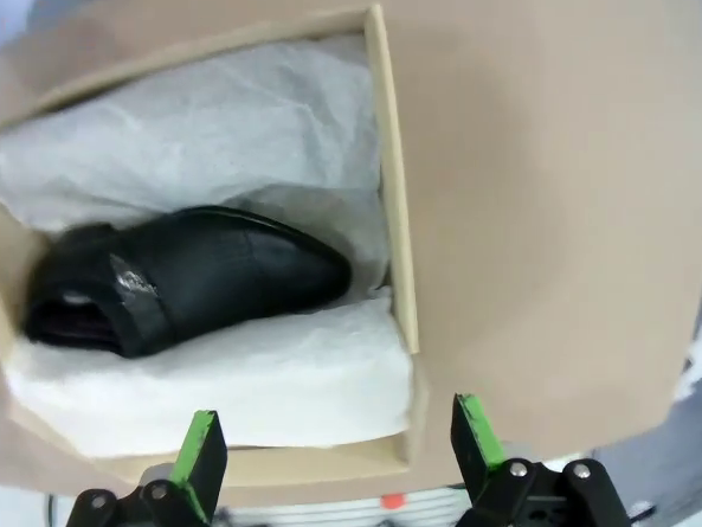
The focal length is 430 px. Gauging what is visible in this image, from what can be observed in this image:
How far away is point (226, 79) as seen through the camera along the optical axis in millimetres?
210

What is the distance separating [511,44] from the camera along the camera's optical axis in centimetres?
19.9

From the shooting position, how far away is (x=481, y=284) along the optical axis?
0.25 meters

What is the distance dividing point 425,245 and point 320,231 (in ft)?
0.20

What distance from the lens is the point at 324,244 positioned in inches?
9.55

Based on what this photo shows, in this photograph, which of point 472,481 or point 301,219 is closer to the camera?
point 472,481

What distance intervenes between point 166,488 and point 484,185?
0.683ft

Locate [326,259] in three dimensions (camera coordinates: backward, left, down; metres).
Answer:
(-0.238, 0.014, -0.002)

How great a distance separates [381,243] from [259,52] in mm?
126

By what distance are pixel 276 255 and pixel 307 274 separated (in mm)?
20

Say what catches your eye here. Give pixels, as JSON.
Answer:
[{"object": "shoebox", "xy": [392, 206]}]

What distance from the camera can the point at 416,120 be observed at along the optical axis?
0.710ft

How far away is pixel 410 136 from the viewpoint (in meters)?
0.22

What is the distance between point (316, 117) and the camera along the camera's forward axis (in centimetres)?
21.6

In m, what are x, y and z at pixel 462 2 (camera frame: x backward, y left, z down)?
(-0.192, -0.059, -0.135)

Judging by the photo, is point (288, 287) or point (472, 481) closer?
point (472, 481)

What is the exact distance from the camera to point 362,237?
246mm

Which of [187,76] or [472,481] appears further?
[187,76]
